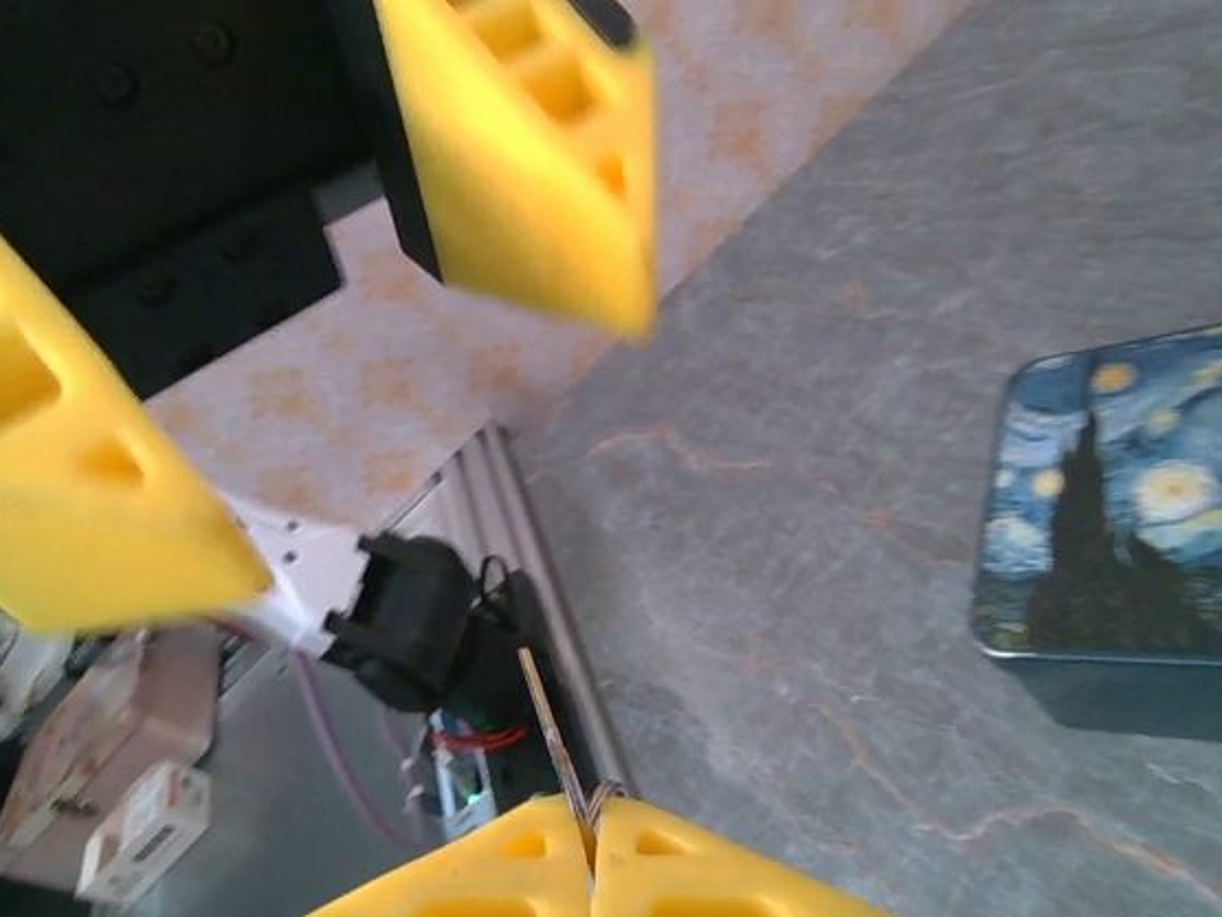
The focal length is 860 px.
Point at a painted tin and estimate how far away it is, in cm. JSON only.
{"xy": [1137, 506], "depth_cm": 28.5}
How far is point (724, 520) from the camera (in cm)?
52.7
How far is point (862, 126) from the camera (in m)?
0.649
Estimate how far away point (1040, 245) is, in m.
0.471
